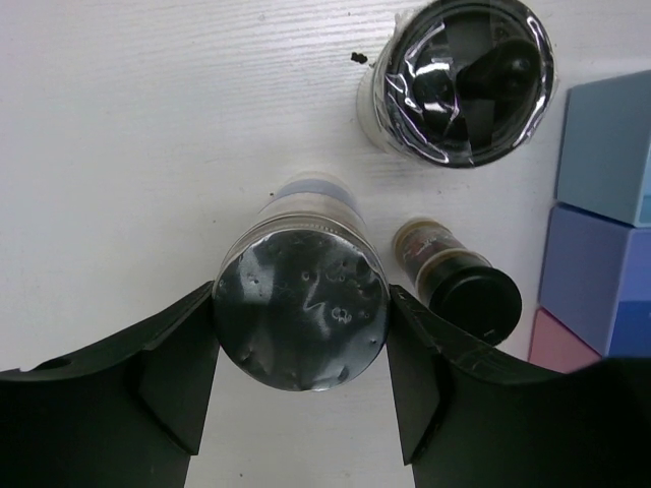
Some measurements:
Operator: Would you say the spot at pixel (542,73) or the spot at pixel (189,26) is farther from the camera?
Robot: spot at pixel (189,26)
Operator: The spot at pixel (152,364) and the spot at pixel (464,227): which one is nearer to the camera?
Robot: spot at pixel (152,364)
Operator: Of the spot at pixel (596,168) and the spot at pixel (291,331), is the latter farther from the camera?
Robot: No
Operator: I need to know if the spot at pixel (331,115) is closer than 60 cm to the camera.
Robot: Yes
Operator: How far would I have to move to get from the spot at pixel (152,364) to the spot at pixel (189,26) in a straight line? Give it in cm. A rough figure will do. Digits only.
Robot: 22
